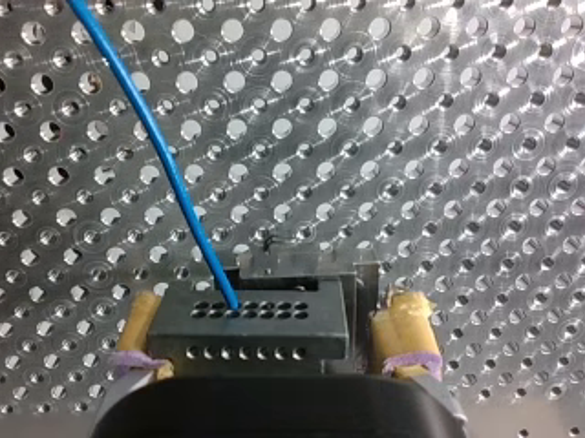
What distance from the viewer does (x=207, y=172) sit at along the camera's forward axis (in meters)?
0.247

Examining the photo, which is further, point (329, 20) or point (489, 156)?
point (489, 156)

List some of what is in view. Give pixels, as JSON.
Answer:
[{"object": "black connector", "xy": [249, 329]}]

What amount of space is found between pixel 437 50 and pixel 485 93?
2.9cm

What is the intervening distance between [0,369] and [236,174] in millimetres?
164

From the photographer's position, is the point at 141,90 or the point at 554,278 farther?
the point at 554,278

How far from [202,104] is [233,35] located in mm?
31

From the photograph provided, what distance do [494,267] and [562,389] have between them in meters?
0.091

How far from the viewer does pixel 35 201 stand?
9.73 inches

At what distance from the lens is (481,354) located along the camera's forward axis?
295 millimetres

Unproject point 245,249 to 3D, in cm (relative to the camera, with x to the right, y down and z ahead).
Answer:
(-2.2, 1.4, 26.3)

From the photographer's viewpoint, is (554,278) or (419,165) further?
(554,278)

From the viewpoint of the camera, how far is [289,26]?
0.741 feet

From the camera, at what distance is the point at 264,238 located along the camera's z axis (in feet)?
0.859

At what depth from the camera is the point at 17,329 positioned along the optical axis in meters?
0.272

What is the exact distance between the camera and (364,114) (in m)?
0.242

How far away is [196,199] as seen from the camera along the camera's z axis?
25.1cm

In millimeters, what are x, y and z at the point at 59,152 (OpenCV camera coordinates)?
(-102, -29, 239)
